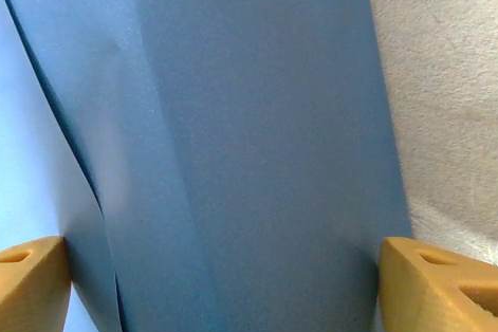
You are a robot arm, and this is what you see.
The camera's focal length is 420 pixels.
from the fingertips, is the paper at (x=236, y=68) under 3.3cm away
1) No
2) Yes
1)
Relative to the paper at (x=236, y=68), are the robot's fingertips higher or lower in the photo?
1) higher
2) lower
2)
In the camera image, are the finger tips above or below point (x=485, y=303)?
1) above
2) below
1)
